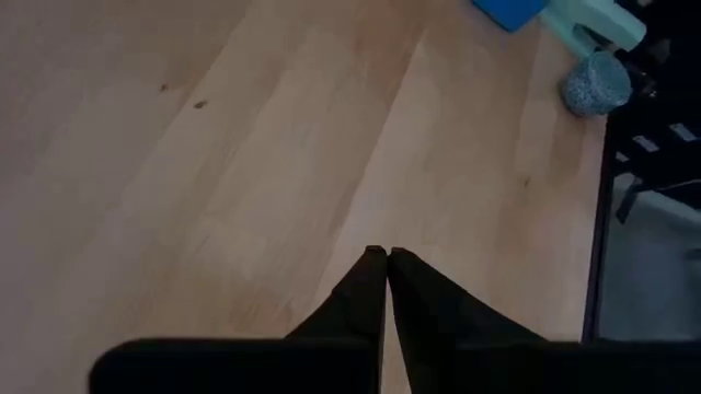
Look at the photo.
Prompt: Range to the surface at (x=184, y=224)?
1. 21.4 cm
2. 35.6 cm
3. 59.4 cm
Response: 1. 21.4 cm

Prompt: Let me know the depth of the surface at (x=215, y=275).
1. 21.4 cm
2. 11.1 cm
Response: 1. 21.4 cm

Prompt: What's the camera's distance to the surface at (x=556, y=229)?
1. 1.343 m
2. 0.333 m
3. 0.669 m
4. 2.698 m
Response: 2. 0.333 m

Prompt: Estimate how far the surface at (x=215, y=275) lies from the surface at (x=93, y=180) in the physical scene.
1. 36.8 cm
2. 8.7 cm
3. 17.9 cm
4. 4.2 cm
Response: 2. 8.7 cm

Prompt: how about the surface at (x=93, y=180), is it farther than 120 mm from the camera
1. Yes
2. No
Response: 1. Yes

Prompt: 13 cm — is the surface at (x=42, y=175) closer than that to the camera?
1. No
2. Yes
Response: 1. No

